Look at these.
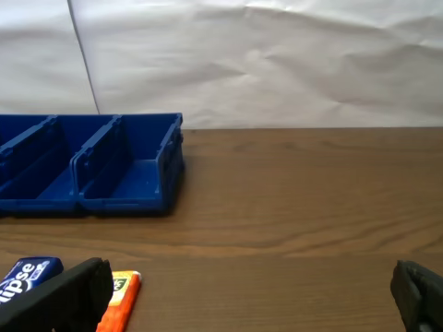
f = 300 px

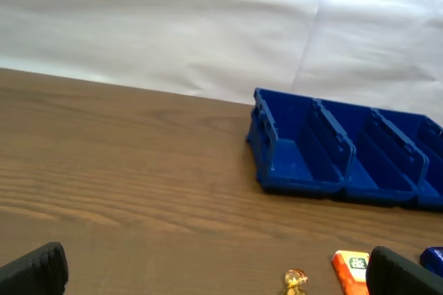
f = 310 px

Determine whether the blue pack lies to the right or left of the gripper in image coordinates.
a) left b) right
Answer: b) right
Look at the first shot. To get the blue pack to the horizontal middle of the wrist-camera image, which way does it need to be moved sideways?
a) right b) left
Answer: a) right
